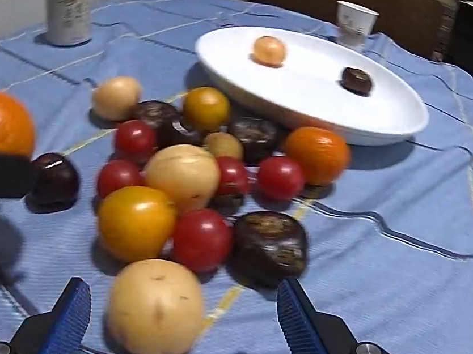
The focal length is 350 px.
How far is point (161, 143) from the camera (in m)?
0.24
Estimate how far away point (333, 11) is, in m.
1.20
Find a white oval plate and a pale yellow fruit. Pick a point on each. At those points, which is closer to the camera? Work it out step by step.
White oval plate: pixel (301, 93), depth ≈ 34.1 cm
Pale yellow fruit: pixel (156, 307), depth ≈ 12.7 cm
Depths: 12.7 < 34.1
Closer to the camera: pale yellow fruit
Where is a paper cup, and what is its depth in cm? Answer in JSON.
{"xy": [354, 18], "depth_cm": 50.4}
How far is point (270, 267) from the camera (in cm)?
16.3
